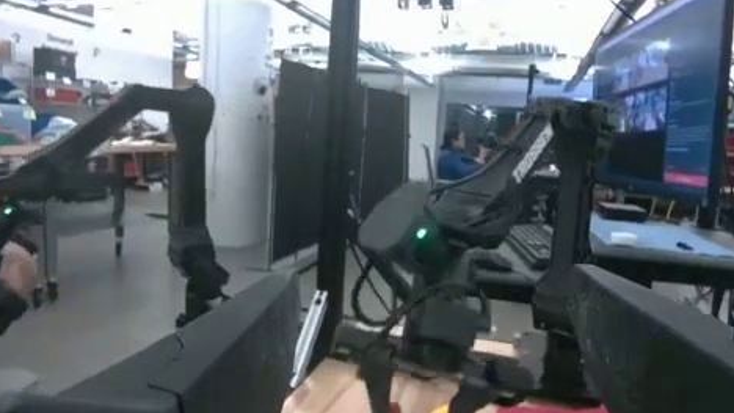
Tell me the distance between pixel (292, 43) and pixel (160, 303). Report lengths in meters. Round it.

Around 2.81 meters

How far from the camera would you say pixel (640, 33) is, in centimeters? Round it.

Around 121 centimeters

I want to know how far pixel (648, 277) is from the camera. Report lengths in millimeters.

Around 1036 millimeters

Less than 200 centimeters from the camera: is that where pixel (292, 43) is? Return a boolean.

False

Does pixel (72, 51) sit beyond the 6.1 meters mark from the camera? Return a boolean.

False

